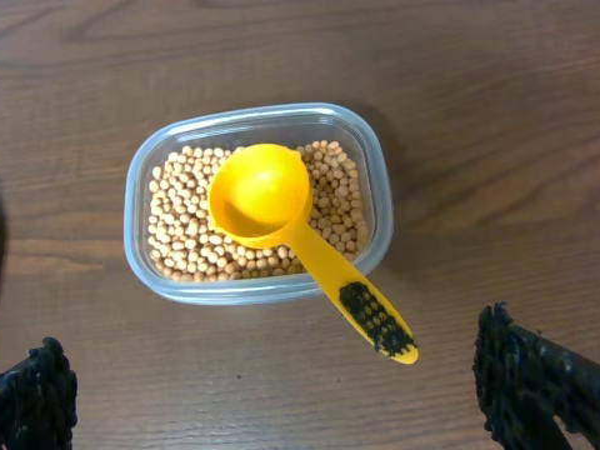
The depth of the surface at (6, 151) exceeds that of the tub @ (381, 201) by 0.109 meters.
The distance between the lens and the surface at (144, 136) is 0.342 meters.
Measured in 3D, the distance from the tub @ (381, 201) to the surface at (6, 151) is 0.340 meters.
